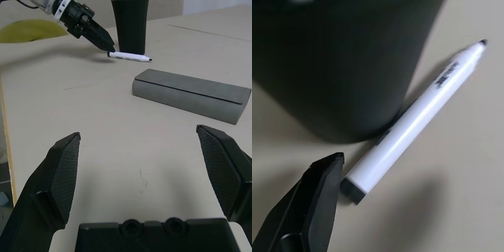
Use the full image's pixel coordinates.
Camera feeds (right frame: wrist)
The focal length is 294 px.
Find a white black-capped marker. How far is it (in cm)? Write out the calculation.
Pixel: (411, 122)
Edges: (344, 197), (485, 40)
Span in pixels = sqrt((485 - 344)^2 + (197 - 40)^2) = 211 px
Physical span: about 12.2 cm
Depth = focal length * physical span / span in pixels = 294 * 12.2 / 211 = 17.0 cm
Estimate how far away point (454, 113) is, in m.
0.167
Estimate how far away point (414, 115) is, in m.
0.157
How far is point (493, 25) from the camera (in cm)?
17.8
